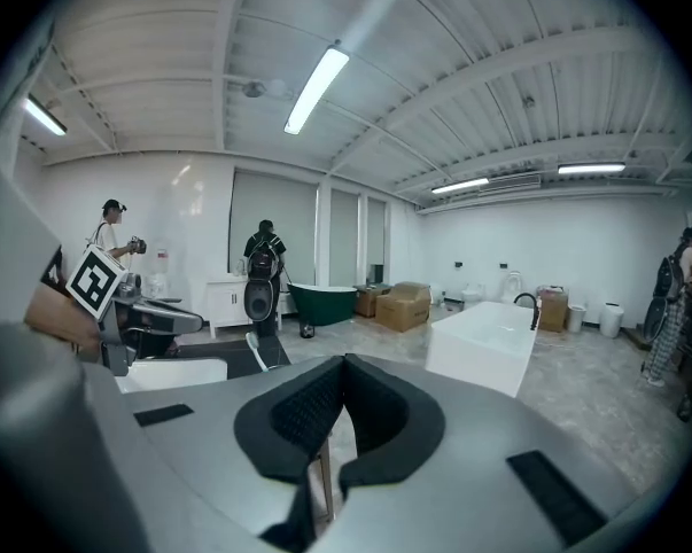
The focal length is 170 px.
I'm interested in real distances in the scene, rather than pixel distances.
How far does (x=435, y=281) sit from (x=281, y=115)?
477.1cm

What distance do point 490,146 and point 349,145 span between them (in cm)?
220.1

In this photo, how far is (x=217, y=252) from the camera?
7.363ft

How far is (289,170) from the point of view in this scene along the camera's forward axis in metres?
2.671

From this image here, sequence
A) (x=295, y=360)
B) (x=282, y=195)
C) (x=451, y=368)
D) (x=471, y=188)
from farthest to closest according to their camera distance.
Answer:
(x=471, y=188)
(x=282, y=195)
(x=295, y=360)
(x=451, y=368)

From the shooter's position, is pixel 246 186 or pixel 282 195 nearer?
pixel 246 186

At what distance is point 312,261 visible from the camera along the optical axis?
3.217 m

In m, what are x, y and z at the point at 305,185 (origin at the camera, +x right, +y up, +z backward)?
(-0.760, 1.709, -2.971)

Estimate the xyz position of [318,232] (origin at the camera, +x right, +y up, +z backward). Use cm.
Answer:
(-51.0, 81.4, -311.1)

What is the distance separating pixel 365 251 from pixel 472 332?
263.5 centimetres

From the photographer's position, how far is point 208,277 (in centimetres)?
220.0

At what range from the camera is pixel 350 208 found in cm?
350.1

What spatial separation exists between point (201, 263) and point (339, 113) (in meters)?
2.764

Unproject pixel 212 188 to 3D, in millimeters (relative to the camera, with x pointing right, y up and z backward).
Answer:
(-2023, 1306, -2063)

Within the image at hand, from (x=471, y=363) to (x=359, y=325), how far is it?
1890mm

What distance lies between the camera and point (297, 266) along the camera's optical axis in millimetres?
3072

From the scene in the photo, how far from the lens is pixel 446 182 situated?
3091 mm

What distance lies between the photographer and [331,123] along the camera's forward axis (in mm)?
1801

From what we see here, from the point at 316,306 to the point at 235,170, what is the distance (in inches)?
100.59

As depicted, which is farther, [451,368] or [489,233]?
[489,233]

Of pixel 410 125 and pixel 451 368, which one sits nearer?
pixel 451 368

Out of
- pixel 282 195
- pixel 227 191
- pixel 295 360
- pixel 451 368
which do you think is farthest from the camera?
pixel 282 195

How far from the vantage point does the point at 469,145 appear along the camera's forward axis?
1851mm
